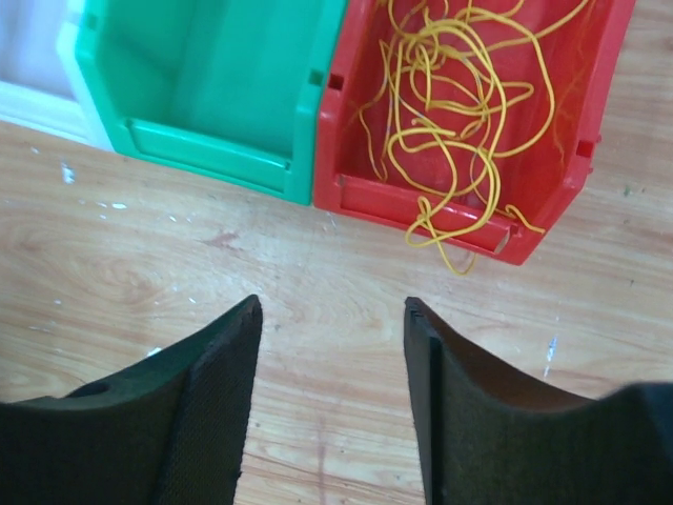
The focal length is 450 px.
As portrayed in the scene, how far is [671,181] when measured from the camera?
258 mm

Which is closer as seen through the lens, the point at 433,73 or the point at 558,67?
the point at 558,67

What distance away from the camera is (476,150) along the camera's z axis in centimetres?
22.4

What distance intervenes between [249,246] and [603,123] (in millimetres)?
228

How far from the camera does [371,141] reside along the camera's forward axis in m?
0.267

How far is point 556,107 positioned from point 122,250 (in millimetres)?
273

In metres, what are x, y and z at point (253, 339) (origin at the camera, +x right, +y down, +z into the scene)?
(-0.025, 0.027, 0.142)

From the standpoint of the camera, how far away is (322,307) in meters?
0.288

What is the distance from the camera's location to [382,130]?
0.267 metres

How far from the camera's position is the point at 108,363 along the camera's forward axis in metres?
0.308

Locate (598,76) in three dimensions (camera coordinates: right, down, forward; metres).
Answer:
(0.113, -0.076, 0.189)

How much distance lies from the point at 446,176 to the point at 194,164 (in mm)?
147

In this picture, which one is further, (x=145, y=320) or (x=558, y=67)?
(x=145, y=320)

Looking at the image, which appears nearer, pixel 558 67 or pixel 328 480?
pixel 558 67

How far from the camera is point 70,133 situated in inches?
10.54

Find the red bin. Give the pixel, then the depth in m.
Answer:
[362,200], 0.241 m

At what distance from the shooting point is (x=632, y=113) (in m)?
0.259

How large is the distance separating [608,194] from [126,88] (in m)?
0.280
